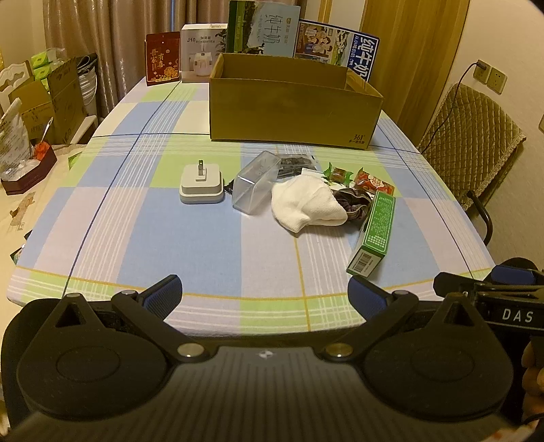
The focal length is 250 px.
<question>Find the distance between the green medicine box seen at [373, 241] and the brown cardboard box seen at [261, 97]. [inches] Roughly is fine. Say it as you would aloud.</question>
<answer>twelve inches</answer>
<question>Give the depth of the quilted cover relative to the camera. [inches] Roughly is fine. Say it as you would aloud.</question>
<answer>twenty-eight inches</answer>
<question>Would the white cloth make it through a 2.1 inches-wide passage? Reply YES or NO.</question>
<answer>NO</answer>
